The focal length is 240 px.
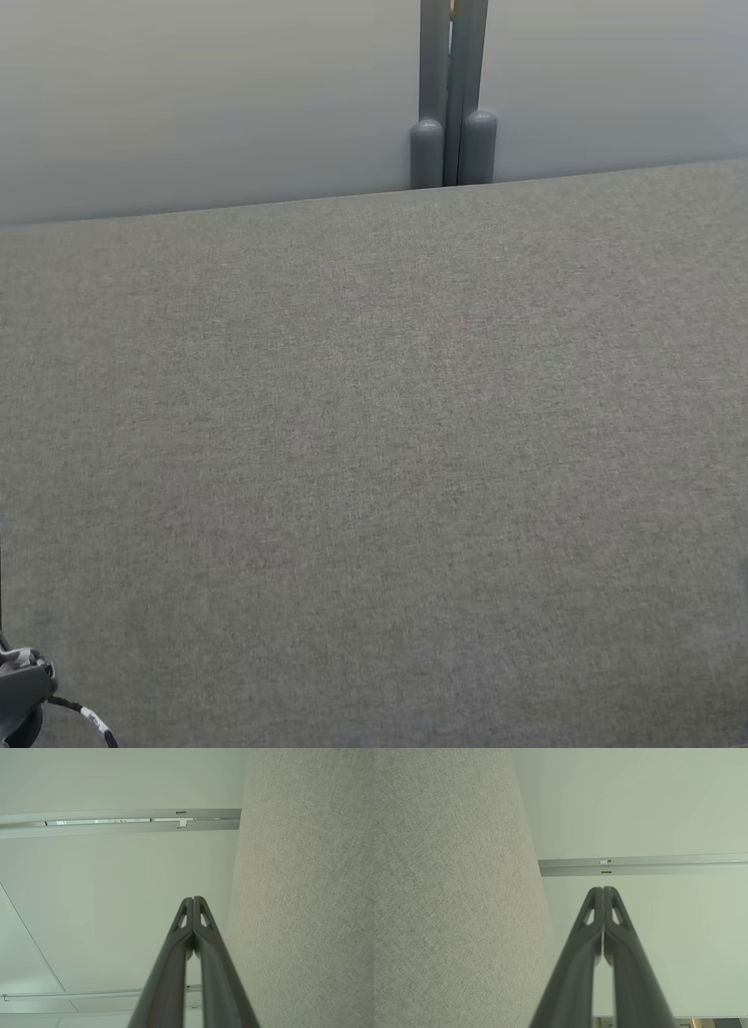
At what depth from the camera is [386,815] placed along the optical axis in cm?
16.9

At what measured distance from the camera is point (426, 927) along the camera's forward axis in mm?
201

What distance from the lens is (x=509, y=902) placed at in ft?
1.101

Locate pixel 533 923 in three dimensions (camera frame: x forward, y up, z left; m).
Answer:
(0.427, -0.060, 0.045)

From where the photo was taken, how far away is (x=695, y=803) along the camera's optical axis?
23.95 inches

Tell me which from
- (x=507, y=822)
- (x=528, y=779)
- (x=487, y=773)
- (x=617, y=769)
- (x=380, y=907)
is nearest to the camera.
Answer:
(x=380, y=907)

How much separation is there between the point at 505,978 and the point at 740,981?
1.110 meters

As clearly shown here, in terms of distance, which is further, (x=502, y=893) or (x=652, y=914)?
(x=652, y=914)

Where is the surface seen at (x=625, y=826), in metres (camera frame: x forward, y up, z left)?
(0.700, 0.190, -0.198)

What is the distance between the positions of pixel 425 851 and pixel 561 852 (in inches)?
24.00

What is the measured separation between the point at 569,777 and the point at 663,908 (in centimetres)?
53.3

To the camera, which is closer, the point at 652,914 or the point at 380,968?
the point at 380,968

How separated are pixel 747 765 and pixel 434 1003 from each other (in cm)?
78.1

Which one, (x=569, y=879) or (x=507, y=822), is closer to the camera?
(x=507, y=822)

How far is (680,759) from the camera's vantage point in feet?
1.840

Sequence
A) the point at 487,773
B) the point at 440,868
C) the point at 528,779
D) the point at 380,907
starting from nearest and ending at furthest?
1. the point at 380,907
2. the point at 440,868
3. the point at 487,773
4. the point at 528,779

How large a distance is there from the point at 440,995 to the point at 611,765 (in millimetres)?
624

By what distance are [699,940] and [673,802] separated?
0.553 m

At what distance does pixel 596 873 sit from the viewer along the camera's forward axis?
32.18 inches

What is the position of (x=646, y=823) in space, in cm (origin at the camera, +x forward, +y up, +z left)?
(67.1, 19.2, -25.5)

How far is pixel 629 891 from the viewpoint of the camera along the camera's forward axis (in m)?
0.816

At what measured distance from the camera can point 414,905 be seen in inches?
7.50

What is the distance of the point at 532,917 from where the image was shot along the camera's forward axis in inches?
16.67
